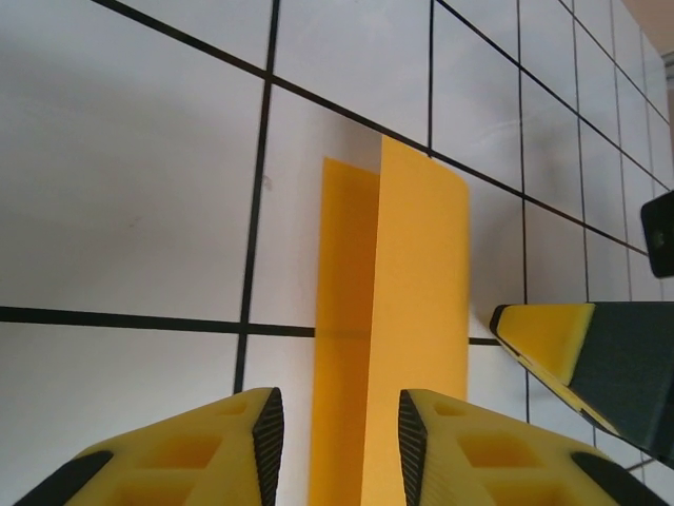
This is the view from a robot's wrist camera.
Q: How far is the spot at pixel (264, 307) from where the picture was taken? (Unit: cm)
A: 15.6 cm
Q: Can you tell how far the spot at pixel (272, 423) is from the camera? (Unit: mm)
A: 88 mm
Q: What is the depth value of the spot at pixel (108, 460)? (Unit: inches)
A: 2.4 in
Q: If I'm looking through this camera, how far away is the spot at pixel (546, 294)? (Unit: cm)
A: 29.2 cm
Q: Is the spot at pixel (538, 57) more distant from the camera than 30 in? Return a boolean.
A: false
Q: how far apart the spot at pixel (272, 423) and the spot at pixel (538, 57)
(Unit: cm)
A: 35.2 cm
